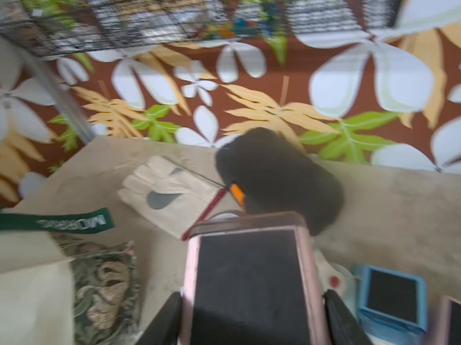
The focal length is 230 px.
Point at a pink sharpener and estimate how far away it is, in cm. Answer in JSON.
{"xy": [249, 256], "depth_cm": 9.5}
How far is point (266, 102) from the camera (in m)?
0.468
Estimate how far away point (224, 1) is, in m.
0.361
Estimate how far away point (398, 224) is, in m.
0.364
